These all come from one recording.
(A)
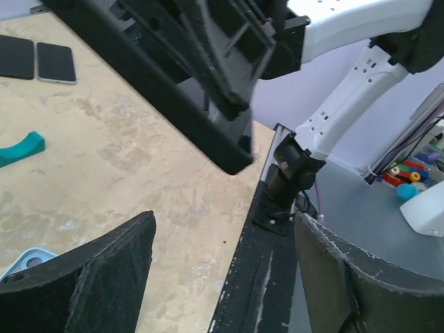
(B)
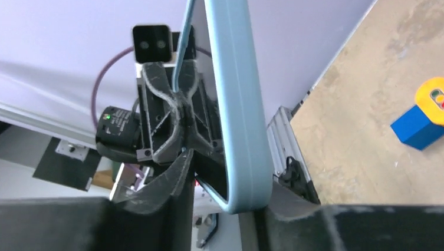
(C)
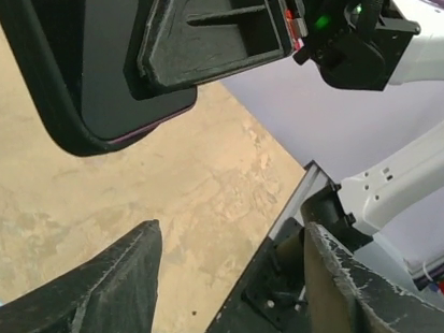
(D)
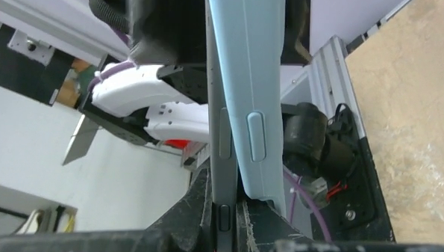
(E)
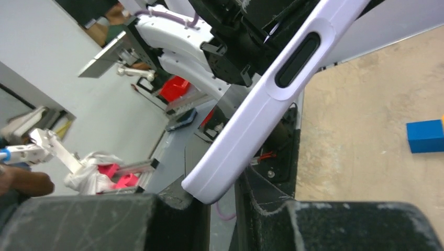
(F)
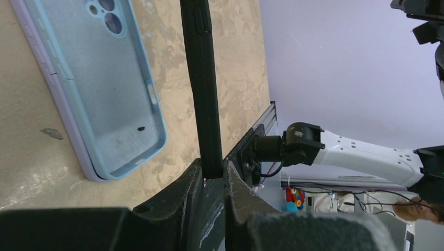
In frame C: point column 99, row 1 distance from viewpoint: 5.9 in
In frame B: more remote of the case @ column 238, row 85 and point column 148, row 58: point column 148, row 58
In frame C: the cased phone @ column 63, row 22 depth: 5.3 in
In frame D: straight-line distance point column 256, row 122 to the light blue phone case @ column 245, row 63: 0.6 in
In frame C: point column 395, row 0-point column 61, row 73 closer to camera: point column 61, row 73
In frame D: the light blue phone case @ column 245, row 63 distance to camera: 2.9 in
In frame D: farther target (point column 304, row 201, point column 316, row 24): point column 316, row 24
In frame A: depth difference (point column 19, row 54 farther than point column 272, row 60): 13.5 in
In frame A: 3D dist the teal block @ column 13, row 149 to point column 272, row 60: 16.3 in
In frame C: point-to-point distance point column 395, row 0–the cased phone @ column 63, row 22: 10.8 in
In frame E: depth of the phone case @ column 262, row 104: 2.6 in
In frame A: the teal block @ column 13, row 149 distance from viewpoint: 18.5 in
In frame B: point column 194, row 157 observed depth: 5.2 in
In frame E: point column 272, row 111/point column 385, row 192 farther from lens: point column 385, row 192
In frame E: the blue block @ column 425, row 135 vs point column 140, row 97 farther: point column 140, row 97
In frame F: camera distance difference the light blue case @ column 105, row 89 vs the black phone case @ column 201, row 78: 2.7 in
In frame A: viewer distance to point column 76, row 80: 26.2 in
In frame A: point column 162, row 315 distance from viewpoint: 15.3 in
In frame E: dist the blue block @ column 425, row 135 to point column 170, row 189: 14.1 in
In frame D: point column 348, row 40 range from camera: 26.0 in
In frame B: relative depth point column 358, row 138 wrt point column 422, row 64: 2.6 in
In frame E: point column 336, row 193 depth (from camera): 14.0 in
